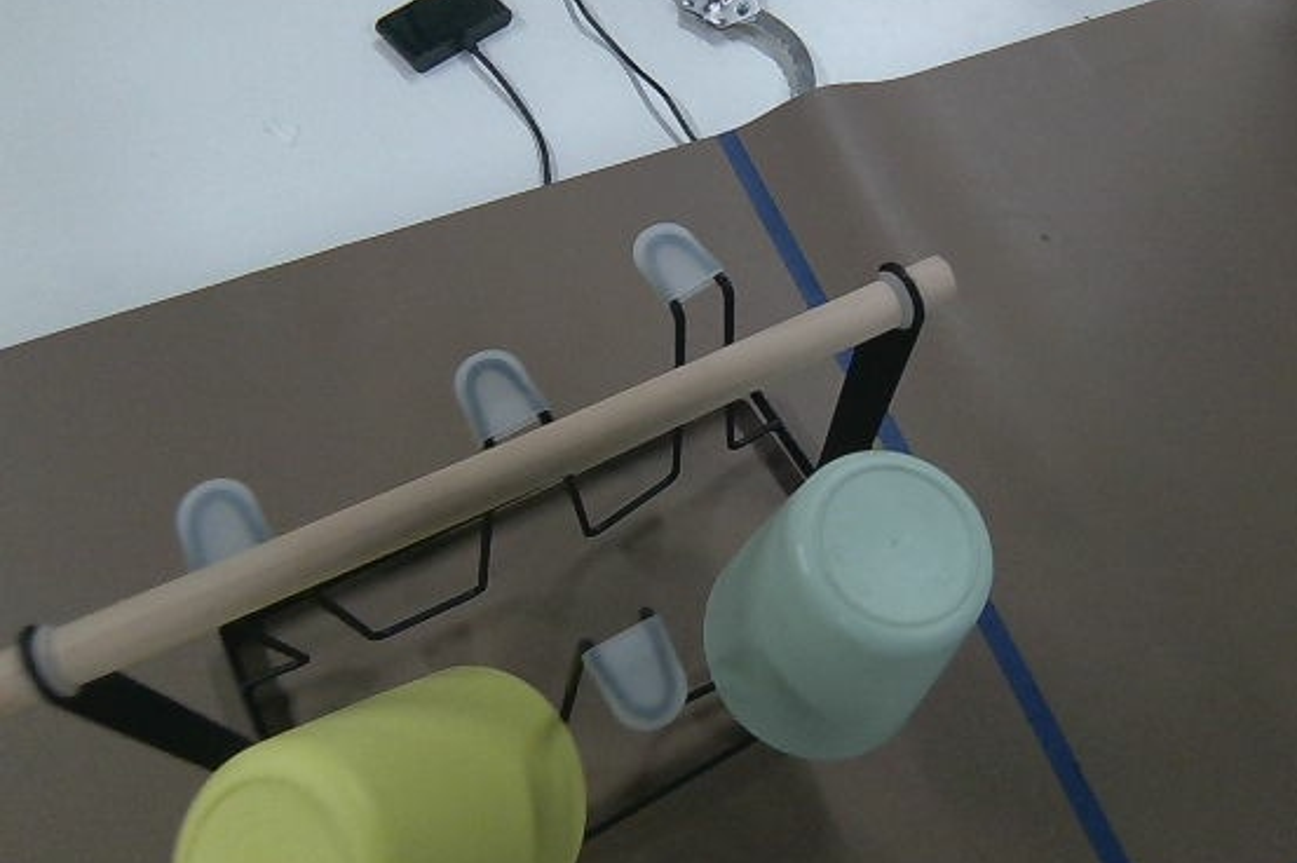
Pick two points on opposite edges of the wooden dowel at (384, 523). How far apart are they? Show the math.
Real size ≈ 22.1 cm
Opposite edges: (44, 666), (904, 305)
Size in pixels = √((904 - 44)² + (666 - 305)²) = 933 px
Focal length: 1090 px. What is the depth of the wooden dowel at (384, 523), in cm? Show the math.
Depth = focal length · real size / size in pixels = 1090 · 22.1 / 933 = 25.8 cm
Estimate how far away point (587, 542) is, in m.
0.446
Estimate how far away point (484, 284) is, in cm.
49.7
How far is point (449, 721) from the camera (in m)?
0.275
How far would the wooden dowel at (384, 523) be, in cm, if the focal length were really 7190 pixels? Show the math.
Depth = focal length · real size / size in pixels = 7190 · 22.1 / 933 = 170.3 cm
